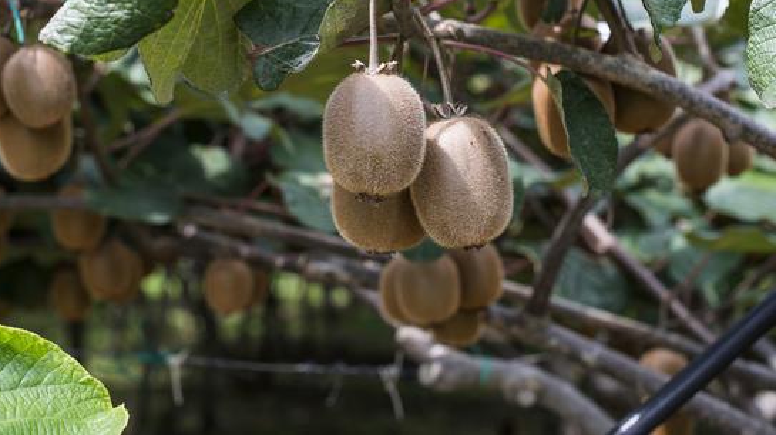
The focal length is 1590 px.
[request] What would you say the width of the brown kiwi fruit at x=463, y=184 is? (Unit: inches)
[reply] 1.9 in
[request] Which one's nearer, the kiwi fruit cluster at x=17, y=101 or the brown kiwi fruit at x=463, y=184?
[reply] the brown kiwi fruit
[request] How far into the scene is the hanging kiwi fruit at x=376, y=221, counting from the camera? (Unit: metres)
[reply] 0.807 m
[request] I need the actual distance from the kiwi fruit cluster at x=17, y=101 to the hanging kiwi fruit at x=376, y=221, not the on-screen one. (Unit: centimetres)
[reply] 34.3 cm
